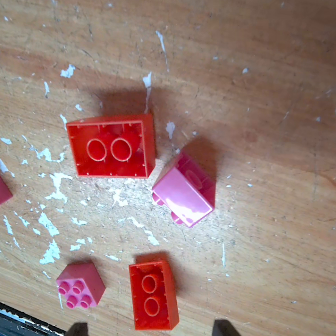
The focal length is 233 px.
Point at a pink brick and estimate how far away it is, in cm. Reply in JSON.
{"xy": [185, 192], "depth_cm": 12.7}
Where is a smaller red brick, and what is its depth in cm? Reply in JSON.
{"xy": [153, 294], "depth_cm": 19.2}
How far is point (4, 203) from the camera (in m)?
0.216
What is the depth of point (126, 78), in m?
0.140
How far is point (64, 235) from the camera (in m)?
0.213
